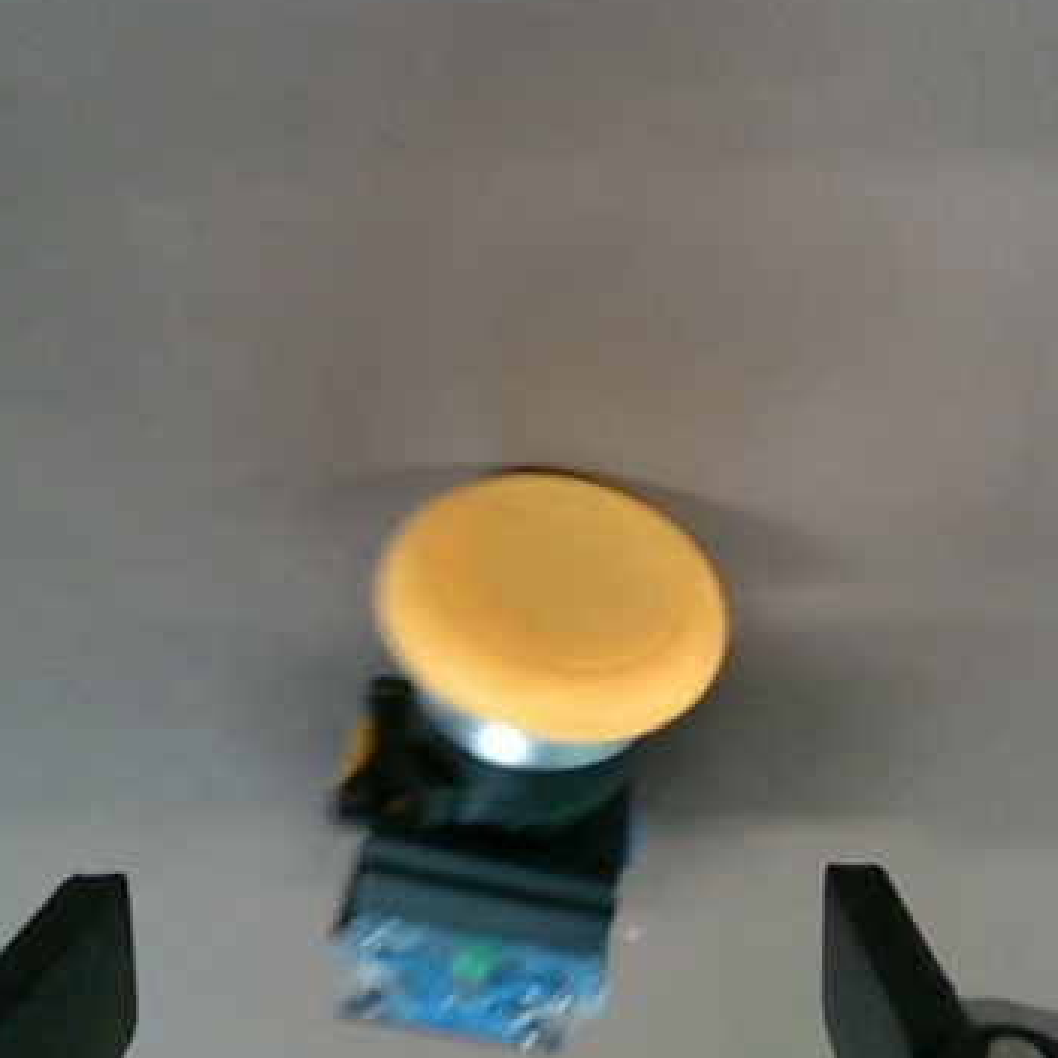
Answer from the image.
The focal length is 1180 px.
- the yellow-capped button at (545,603) aperture needed: 4 cm
